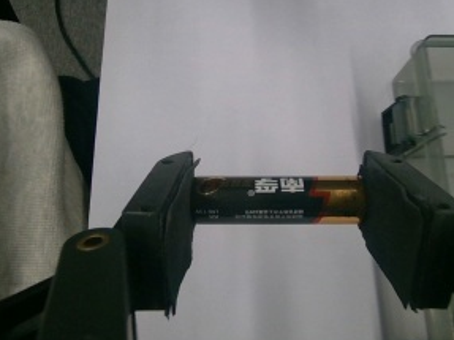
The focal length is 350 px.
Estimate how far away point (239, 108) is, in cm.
20.0
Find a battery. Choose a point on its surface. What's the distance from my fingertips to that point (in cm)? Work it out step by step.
Where the fingertips would meet: pixel (275, 175), depth ≈ 11.2 cm
Battery: pixel (291, 198), depth ≈ 9.1 cm
Forward = object depth − fingertip depth = 9.1 − 11.2 = -2.1 cm
Right of the fingertips ≈ 0.3 cm
Down from the fingertips ≈ 0.5 cm
Total distance = √(forward² + right² + down²) = √((-2.1)² + 0.3² + 0.5²) = 2.2 cm
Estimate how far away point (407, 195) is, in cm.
7.4
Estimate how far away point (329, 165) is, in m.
0.192
